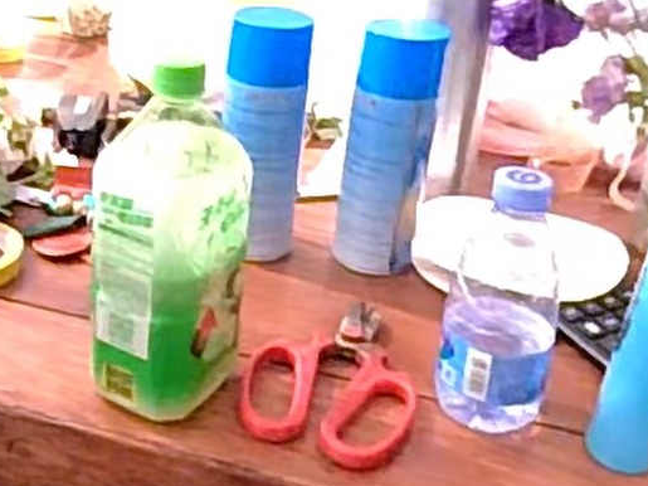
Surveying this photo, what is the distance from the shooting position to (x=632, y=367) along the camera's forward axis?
58.7 centimetres

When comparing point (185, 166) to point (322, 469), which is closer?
point (185, 166)

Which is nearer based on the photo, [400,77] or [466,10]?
[400,77]

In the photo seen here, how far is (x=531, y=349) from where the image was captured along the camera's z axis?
613 millimetres

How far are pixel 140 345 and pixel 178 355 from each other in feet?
0.075

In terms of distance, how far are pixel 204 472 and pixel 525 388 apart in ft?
0.652

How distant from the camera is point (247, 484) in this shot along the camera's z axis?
0.565 meters

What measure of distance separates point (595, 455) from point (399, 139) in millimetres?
259

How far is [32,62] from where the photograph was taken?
1.176 meters

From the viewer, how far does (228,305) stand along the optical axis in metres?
0.580

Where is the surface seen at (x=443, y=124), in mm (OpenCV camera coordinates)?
(105, -108, 879)

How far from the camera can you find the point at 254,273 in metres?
0.783

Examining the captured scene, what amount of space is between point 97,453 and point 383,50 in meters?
0.352

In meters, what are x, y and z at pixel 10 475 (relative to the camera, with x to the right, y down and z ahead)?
(-0.202, 0.151, 0.603)

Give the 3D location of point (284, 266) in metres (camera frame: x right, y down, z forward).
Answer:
(-0.034, 0.019, 0.800)

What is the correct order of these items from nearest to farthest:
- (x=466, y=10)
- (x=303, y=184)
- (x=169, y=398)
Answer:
(x=169, y=398) < (x=466, y=10) < (x=303, y=184)

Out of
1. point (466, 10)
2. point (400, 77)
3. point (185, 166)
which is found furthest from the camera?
point (466, 10)

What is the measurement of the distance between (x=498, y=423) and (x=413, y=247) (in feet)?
0.679

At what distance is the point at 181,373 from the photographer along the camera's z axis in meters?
0.565

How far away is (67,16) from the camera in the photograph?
1.258 metres

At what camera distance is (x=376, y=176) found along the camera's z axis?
2.438 feet

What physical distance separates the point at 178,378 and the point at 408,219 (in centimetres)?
27.1

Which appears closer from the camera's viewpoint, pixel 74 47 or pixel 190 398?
pixel 190 398
